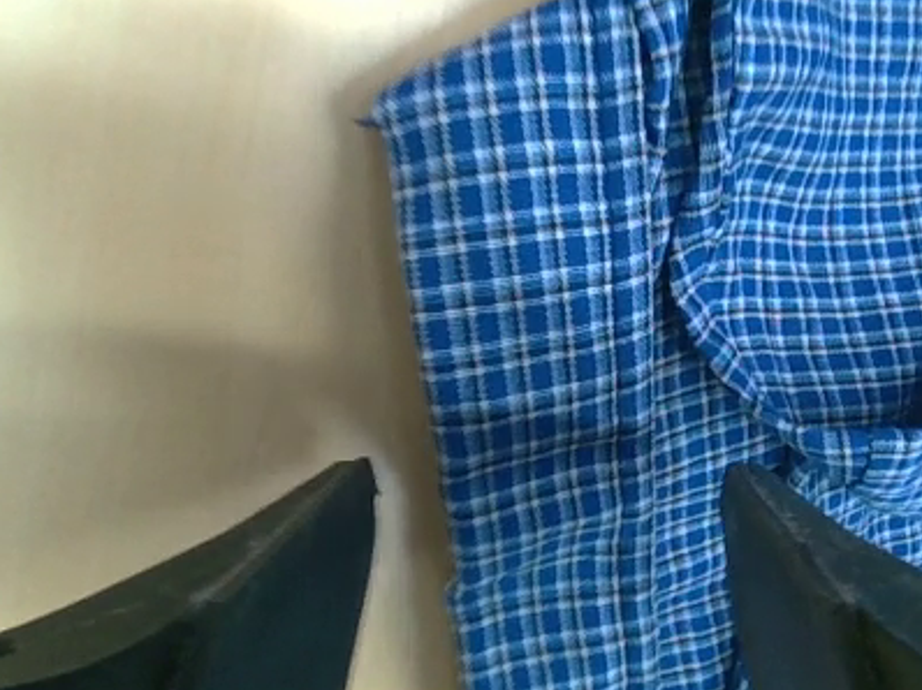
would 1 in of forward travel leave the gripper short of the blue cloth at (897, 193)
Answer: Yes.
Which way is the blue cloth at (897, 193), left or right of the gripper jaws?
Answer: right
